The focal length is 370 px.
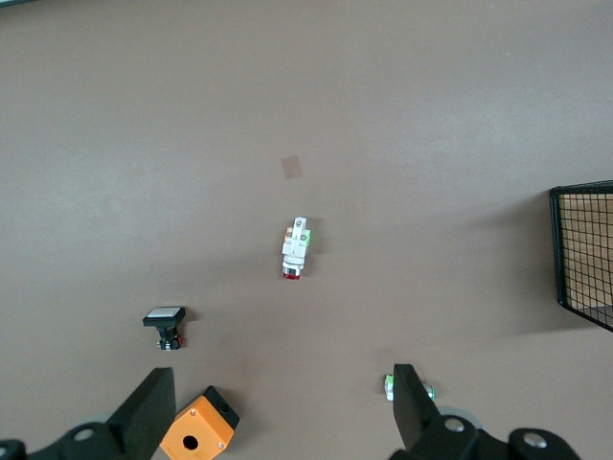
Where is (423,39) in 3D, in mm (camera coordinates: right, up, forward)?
(147, 251, 475)

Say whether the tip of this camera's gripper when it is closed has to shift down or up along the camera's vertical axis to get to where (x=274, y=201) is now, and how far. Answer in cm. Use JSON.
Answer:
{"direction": "up", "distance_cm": 10.8}

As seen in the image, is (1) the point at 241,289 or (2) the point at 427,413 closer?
(2) the point at 427,413

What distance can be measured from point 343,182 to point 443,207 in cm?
13.9

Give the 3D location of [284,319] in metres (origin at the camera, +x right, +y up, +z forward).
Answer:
(-0.036, -0.123, 0.537)

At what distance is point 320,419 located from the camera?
1.803 feet

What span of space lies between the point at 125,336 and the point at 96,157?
0.273 m

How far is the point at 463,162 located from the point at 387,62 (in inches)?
6.46

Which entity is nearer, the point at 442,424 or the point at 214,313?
the point at 442,424

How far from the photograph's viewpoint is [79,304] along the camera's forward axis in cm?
56.8

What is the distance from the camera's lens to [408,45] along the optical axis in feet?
1.568

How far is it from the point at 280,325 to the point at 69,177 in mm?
381

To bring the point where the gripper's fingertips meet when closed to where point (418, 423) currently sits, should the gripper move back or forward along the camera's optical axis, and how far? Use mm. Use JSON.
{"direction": "back", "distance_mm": 50}

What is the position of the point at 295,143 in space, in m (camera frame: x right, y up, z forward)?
(-0.019, 0.124, 0.507)

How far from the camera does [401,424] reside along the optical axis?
136mm

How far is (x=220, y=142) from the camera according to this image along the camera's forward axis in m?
0.517

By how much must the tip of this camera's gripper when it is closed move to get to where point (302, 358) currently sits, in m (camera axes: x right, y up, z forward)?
(0.000, -0.120, 0.377)

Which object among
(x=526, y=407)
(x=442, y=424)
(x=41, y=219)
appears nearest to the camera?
(x=442, y=424)

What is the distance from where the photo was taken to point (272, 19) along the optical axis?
491 millimetres

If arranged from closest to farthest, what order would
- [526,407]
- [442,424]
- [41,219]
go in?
[442,424] < [526,407] < [41,219]

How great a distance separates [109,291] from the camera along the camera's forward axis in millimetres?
561

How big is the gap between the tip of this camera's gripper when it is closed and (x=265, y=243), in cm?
37.0

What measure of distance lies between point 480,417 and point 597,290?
9.21 inches

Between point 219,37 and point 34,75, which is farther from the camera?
point 34,75

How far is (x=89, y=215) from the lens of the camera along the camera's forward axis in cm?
55.0

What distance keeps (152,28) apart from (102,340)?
1.529ft

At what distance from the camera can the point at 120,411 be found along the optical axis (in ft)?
0.384
